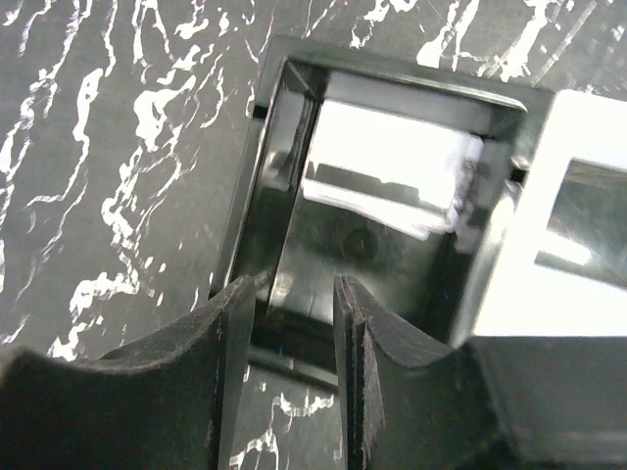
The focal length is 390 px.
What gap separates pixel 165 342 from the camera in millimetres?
81

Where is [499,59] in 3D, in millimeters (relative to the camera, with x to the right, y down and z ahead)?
(107, -103, 220)

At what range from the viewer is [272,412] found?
10.73 inches

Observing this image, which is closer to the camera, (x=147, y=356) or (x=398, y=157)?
(x=147, y=356)

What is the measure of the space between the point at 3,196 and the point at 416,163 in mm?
317

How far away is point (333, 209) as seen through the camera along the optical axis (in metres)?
0.245

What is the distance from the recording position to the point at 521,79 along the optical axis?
21.9 cm

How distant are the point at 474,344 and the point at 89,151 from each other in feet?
1.028

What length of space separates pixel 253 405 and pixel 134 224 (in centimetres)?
15.7

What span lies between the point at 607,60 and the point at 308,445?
0.300 metres

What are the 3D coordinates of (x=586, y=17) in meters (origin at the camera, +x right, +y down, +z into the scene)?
(0.149, -0.121, 0.209)

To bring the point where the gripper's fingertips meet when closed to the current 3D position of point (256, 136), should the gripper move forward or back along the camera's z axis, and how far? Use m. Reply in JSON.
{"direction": "forward", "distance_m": 0.024}

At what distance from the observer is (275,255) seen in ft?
0.810

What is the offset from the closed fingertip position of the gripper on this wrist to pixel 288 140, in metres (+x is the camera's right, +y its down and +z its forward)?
(-0.006, -0.071, 0.062)

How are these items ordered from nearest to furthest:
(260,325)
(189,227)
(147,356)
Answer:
1. (147,356)
2. (260,325)
3. (189,227)

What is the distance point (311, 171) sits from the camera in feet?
0.769

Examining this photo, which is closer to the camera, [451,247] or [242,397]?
[451,247]

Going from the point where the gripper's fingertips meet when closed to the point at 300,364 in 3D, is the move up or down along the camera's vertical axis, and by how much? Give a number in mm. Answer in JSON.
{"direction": "down", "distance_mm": 55}

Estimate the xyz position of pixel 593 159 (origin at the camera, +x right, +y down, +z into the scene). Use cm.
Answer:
(13.6, -3.9, 18.6)

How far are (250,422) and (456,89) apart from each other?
0.251 m

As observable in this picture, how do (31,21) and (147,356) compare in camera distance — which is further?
(31,21)

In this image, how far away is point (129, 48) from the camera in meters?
0.267

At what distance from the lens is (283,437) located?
0.273 meters

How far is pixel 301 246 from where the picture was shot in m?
0.252

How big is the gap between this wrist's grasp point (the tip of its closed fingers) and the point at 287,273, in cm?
10.7

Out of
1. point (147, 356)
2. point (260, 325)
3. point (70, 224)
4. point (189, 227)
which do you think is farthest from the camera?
point (70, 224)

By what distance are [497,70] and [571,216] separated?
3.65 inches
